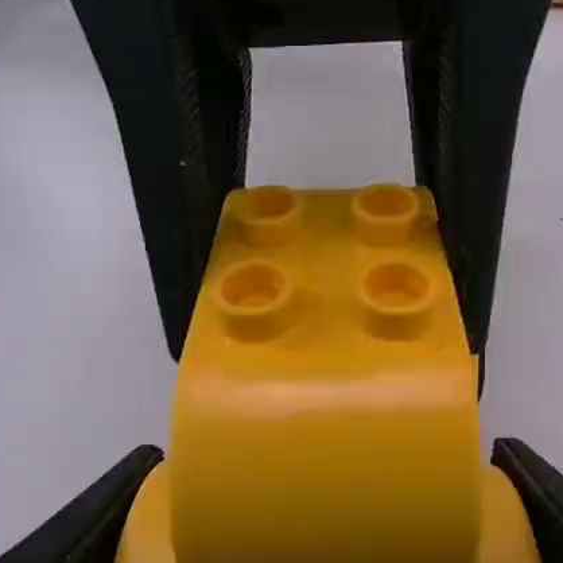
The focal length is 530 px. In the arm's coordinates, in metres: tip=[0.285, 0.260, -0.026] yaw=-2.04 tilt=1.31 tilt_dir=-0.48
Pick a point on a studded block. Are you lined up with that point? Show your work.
Studded block: at (325, 385)
Where the gripper would land, going straight down: (334, 472)
Gap right in the image ≈ -0.002 m
Gap up in the image ≈ -0.012 m, after correcting for the viewing angle (in raw pixels, the point is above the landing spot)
Image right, in the arm's axes = (cos(yaw), sin(yaw)) = (cos(-2.04), sin(-2.04)) = (-0.452, -0.892)
Image up, in the arm's axes = (-sin(yaw), cos(yaw)) = (0.892, -0.452)
Move = gap right × image right + gap up × image up = -0.002 × (-0.452, -0.892) + (-0.012) × (0.892, -0.452) = (-0.010, 0.007) m
Goal = tip + move = (0.285, 0.260) + (-0.010, 0.007) = (0.275, 0.267) m
Distance to move = √((-0.010)² + 0.007²) = 0.012 m
Lined up (within 0.02 m)? 0.012 < 0.02, so yes
